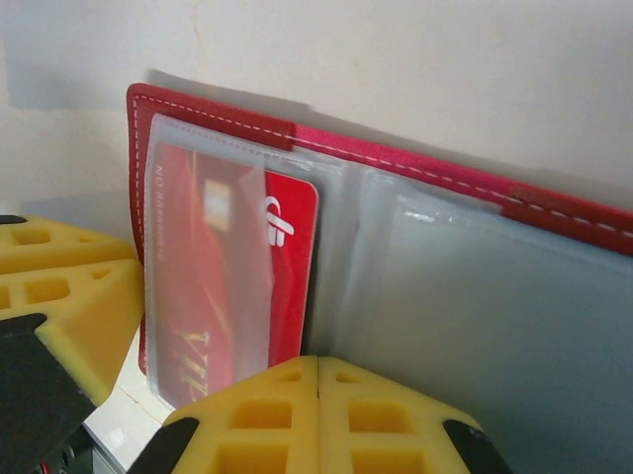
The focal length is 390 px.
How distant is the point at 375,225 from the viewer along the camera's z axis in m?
0.08

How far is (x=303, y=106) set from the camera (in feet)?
0.27

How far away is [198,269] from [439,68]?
74 mm

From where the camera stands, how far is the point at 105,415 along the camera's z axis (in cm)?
19.2

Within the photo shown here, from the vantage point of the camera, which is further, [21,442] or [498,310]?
[21,442]

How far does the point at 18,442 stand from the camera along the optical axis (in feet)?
0.32

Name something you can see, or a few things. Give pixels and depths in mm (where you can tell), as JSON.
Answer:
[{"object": "open red card holder", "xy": [198, 117], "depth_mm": 93}, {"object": "clear sleeve", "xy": [188, 158]}]

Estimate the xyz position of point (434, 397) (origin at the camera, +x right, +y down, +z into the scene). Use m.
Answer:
(0.025, 0.033, 0.080)

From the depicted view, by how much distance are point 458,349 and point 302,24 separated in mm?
72

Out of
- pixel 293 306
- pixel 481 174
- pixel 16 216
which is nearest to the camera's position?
pixel 481 174

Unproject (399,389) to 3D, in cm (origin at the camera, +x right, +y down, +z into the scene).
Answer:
(1.6, 2.9, 7.4)

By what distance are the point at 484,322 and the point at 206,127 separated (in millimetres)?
74

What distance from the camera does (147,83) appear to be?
4.39 inches

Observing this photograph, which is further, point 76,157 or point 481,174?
point 76,157

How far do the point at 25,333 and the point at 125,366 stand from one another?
0.09 meters

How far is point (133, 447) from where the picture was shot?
0.18m

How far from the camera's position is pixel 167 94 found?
0.10m

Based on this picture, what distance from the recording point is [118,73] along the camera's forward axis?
11.9cm
